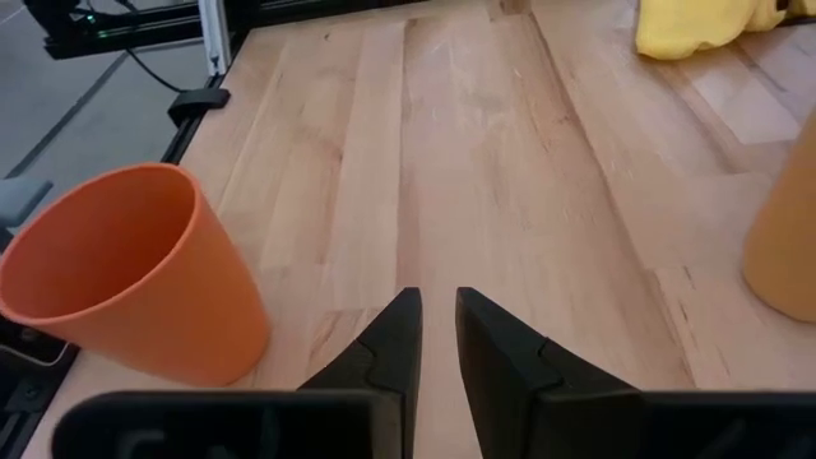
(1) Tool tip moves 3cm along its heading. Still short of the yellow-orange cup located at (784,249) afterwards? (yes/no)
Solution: yes
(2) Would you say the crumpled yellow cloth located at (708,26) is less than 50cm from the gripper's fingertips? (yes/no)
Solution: yes
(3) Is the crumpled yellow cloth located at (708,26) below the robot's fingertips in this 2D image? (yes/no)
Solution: No.
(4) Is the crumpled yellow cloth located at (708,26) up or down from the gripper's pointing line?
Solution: Move up.
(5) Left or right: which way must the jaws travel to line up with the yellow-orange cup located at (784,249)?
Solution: From what I can see, right.
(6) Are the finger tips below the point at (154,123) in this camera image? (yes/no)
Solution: Yes.
